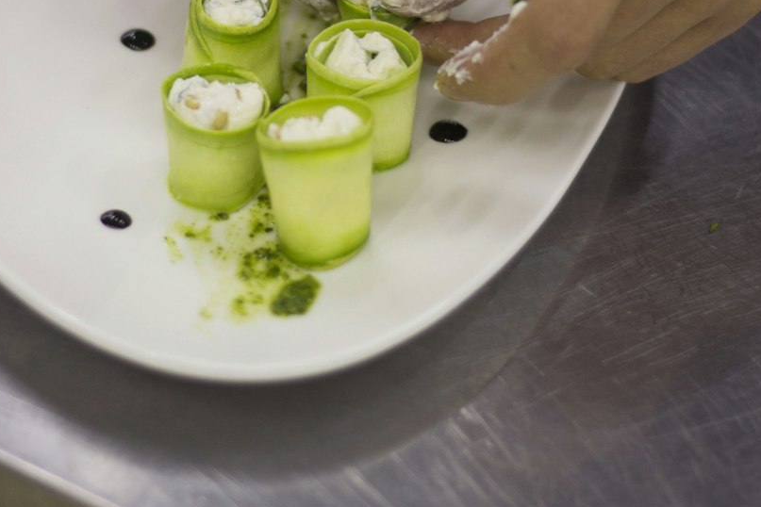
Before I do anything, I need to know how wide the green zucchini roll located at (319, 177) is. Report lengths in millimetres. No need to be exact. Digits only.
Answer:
30
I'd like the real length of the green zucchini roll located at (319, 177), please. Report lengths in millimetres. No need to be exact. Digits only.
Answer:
48
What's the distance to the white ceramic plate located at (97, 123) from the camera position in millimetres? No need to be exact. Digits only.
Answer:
575
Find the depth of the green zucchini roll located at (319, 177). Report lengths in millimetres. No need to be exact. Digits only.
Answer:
518
